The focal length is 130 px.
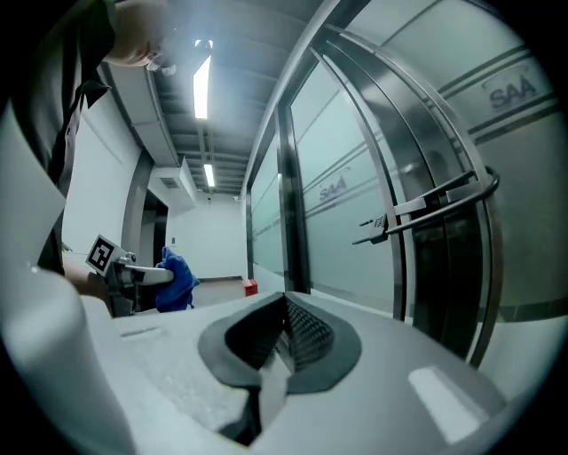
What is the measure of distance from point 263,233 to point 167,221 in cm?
422.2

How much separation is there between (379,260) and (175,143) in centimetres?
391.0

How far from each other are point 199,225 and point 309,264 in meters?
4.541

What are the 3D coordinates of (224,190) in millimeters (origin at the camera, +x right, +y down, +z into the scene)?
(-2225, -1273, 4546)

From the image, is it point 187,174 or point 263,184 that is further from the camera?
point 187,174

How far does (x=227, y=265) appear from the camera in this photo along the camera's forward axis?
13.613 feet

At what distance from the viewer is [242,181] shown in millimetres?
4115

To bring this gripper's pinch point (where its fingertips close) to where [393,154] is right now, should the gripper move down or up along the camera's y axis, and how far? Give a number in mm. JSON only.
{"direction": "up", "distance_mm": 296}

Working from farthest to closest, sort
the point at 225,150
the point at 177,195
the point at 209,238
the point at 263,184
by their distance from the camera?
the point at 209,238 → the point at 177,195 → the point at 225,150 → the point at 263,184

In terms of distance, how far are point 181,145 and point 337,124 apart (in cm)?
347.4

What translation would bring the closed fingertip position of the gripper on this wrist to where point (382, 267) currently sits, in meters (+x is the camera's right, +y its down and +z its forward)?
(0.360, 0.102, 0.308)

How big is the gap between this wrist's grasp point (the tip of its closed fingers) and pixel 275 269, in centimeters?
141.8

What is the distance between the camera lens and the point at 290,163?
1.060 meters

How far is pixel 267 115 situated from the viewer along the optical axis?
5.763 ft

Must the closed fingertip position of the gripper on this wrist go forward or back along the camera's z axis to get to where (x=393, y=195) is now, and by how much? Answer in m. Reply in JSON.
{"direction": "forward", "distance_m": 0.209}

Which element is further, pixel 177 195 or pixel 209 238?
pixel 209 238

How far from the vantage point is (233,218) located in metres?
4.512

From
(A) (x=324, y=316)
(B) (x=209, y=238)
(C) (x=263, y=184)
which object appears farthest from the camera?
(B) (x=209, y=238)

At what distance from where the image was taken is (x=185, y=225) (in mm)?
3984

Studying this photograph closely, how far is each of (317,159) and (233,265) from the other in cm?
429.0

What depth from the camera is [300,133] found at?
0.939 m

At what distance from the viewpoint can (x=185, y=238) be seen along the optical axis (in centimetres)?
390.4

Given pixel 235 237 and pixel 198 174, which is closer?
pixel 198 174

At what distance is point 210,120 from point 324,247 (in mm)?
2944

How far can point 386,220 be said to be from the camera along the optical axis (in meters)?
0.329

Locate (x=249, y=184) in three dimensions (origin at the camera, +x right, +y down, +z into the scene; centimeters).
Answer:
(-84.9, -98.9, 308.1)

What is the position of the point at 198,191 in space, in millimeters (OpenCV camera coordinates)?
(-3207, -1259, 4363)
